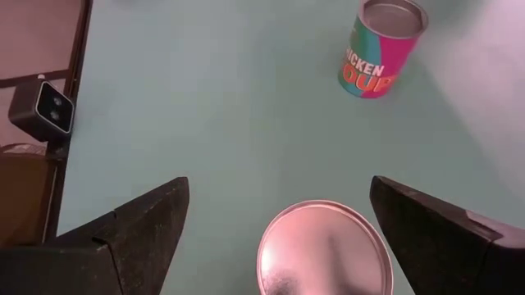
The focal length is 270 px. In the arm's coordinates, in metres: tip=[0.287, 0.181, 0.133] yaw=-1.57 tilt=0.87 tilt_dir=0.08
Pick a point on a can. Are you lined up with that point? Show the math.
Can: at (322, 251)
Where the gripper would land if lowered straight down: (287, 220)
Error right in the image ≈ 0.018 m
Error up in the image ≈ -0.016 m
Image right, in the arm's axes = (cos(yaw), sin(yaw)) = (cos(-1.57), sin(-1.57)) = (0.001, -1.000)
Image up, in the arm's axes = (-sin(yaw), cos(yaw)) = (1.000, 0.001)
Move = error right * image right + error up * image up = 0.018 * (0.001, -1.000) + (-0.016) * (1.000, 0.001) = (-0.016, -0.018) m
Goal = tip + move = (0.287, 0.181) + (-0.016, -0.018) = (0.271, 0.163) m
Distance to move = sqrt((-0.016)^2 + (-0.018)^2) = 0.024 m
Lined up (within 0.02 m)? 0.024 >= 0.02, so no
